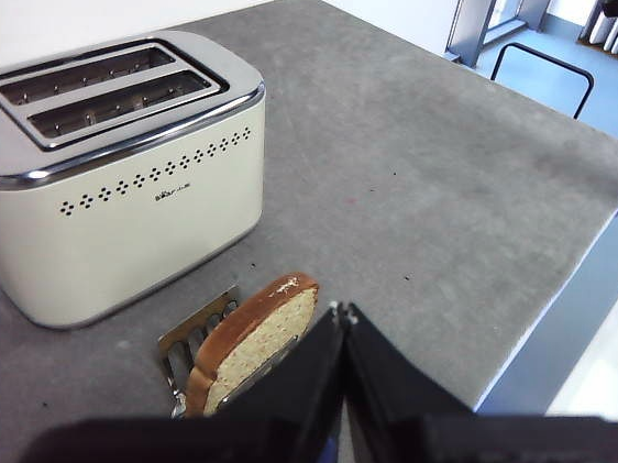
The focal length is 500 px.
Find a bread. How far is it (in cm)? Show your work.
Location: (275, 317)
Edges: (185, 394), (314, 281)
Apparent size = √((314 − 185)² + (394 − 281)²) = 171 px
True size ≈ 11.1 cm
Distance = focal length × true size / apparent size = 500 × 11.1 / 171 = 32.5 cm
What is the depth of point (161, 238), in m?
0.435
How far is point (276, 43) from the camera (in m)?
0.933
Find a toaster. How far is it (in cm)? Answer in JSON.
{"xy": [127, 144], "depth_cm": 36.2}
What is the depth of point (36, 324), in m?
0.445
